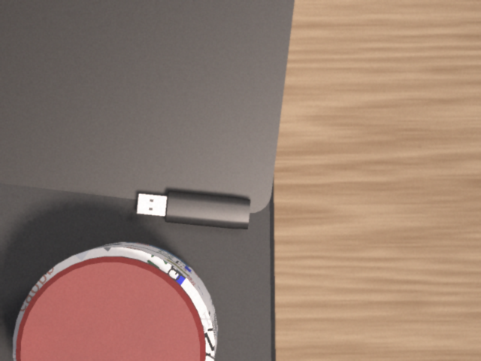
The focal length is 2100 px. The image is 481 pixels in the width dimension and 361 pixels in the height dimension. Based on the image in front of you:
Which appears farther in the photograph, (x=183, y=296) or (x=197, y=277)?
(x=197, y=277)

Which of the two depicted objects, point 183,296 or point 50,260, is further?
point 50,260

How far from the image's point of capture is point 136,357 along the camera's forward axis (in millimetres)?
764

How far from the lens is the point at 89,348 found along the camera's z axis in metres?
0.764

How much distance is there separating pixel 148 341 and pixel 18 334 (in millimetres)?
48

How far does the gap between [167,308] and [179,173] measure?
0.436ft

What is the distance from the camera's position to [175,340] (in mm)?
764

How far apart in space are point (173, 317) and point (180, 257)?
12.5 centimetres

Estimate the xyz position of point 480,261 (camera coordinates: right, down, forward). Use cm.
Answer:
(19.9, 6.7, 174.4)

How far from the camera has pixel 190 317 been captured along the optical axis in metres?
0.764

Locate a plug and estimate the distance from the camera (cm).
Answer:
(198,209), 87.6 cm

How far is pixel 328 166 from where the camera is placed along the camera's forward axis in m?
1.745

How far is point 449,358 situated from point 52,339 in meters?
1.013

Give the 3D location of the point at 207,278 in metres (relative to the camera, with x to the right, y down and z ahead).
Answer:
(-0.014, 0.041, 0.887)

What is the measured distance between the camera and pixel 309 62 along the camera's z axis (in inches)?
68.75

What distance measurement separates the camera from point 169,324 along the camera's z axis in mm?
764

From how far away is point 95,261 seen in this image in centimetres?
76.5
